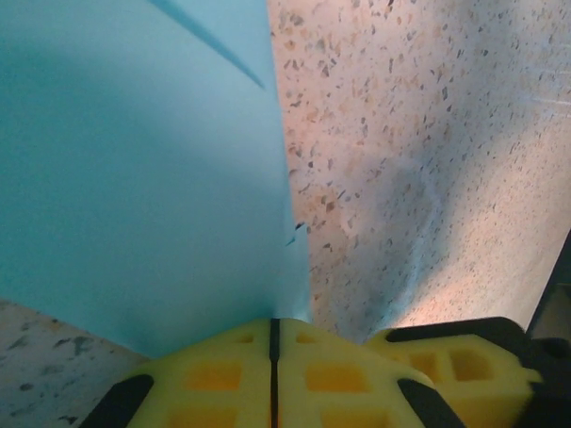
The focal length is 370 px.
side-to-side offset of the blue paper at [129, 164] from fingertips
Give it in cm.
Left 2.2 cm.
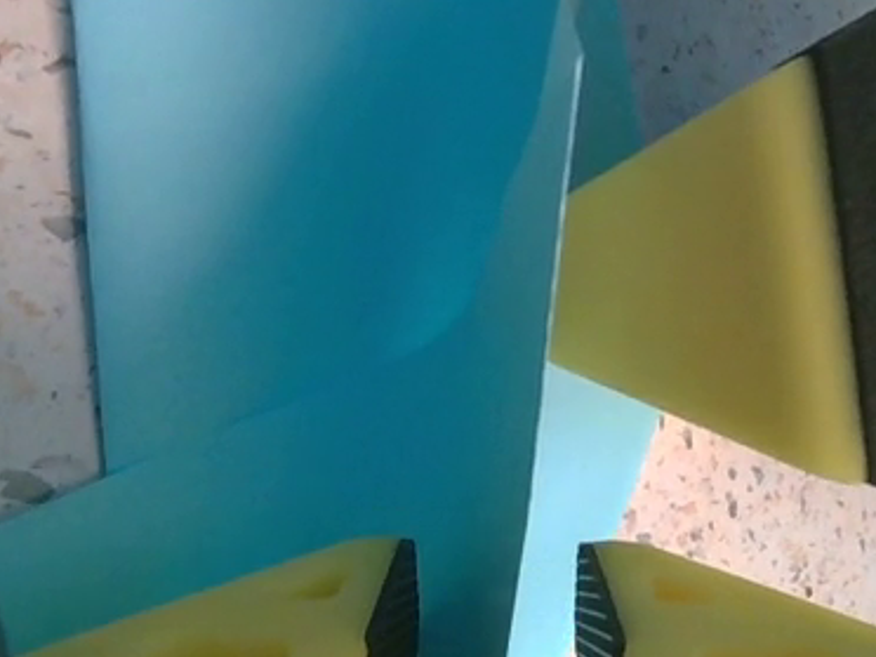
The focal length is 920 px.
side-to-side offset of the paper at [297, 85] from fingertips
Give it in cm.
Left 2.6 cm.
